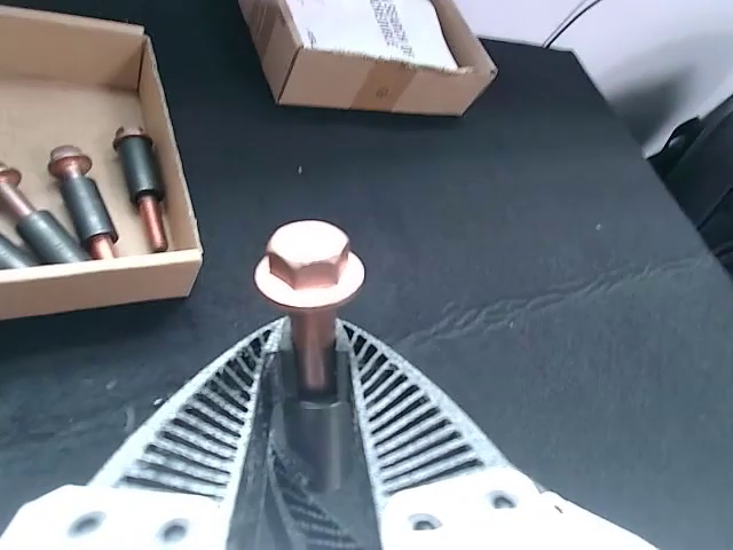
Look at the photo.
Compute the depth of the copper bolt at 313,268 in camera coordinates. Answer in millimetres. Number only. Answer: 104
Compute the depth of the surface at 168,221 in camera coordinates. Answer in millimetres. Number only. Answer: 268
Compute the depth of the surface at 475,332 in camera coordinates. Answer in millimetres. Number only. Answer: 317
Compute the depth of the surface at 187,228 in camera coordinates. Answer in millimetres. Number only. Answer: 252
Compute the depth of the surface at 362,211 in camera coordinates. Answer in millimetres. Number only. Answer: 318
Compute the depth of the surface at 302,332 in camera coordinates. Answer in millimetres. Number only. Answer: 110
